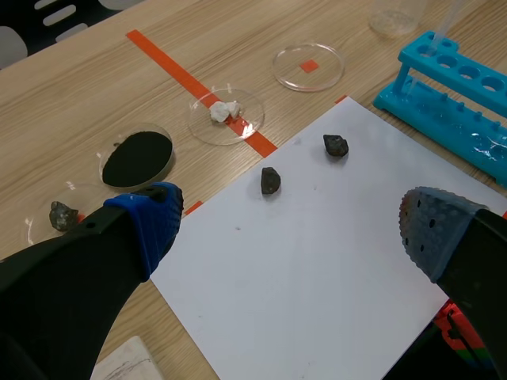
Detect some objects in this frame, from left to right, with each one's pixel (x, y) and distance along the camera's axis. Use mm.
- clear petri dish: [37, 227]; 312 mm
- dark rock: [62, 218]; 297 mm
- white block: [131, 360]; 233 mm
- clear petri dish: [141, 155]; 346 mm
- white chunk: [219, 111]; 361 mm
- white chunk: [234, 107]; 363 mm
- clear petri dish: [251, 118]; 367 mm
- dark rock: [270, 182]; 303 mm
- white paper sheet: [299, 267]; 275 mm
- clear petri dish: [306, 66]; 407 mm
- dark rock: [336, 146]; 319 mm
- blue test tube rack: [482, 141]; 313 mm

